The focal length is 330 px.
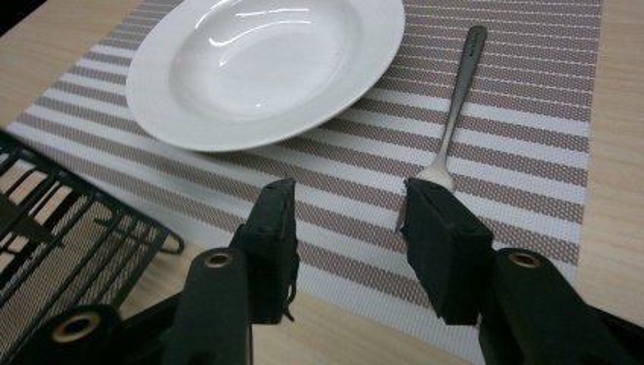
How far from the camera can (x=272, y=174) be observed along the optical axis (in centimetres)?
21.9

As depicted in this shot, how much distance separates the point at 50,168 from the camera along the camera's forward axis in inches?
5.81

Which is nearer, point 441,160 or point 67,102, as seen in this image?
point 441,160

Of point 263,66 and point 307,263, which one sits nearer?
point 307,263

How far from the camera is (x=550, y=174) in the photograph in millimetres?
181

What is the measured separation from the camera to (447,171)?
0.192m

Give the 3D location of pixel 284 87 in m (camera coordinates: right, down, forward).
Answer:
(-0.028, -0.071, 0.248)

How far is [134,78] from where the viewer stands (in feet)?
0.813

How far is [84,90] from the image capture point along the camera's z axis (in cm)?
31.5

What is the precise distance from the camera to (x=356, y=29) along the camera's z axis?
9.60 inches

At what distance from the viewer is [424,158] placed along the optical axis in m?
0.202

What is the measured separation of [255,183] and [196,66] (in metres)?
0.129

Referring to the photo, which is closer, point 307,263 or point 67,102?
point 307,263

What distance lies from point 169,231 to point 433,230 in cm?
16.0

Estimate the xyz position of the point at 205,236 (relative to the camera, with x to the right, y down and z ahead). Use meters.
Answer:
(-0.072, 0.034, 0.205)

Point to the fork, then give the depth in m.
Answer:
(457, 107), 0.210 m

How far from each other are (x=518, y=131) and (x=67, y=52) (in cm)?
44.7

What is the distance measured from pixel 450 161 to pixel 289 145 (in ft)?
0.344
